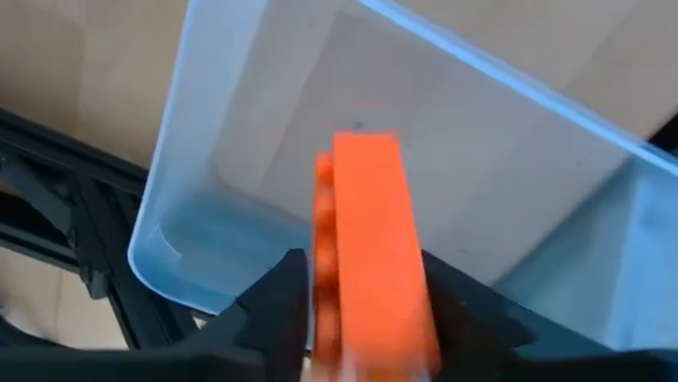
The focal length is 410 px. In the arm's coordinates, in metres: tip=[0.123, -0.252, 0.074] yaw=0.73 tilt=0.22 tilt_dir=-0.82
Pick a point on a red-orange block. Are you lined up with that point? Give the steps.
Red-orange block: at (373, 239)
Where the gripper would land: (352, 269)
Gap right in the image ≈ 0.002 m
Gap up in the image ≈ 0.021 m
Image right, in the arm's axes = (cos(yaw), sin(yaw)) = (cos(0.73), sin(0.73)) = (0.745, 0.667)
Image up, in the arm's axes = (-sin(yaw), cos(yaw)) = (-0.667, 0.745)
Move = gap right * image right + gap up * image up = 0.002 * (0.745, 0.667) + 0.021 * (-0.667, 0.745) = (-0.013, 0.017) m
Goal = tip + move = (0.123, -0.252) + (-0.013, 0.017) = (0.110, -0.235) m
Distance to move = sqrt((-0.013)^2 + 0.017^2) = 0.021 m
Lined up (within 0.02 m)? 0.021 >= 0.02, so no
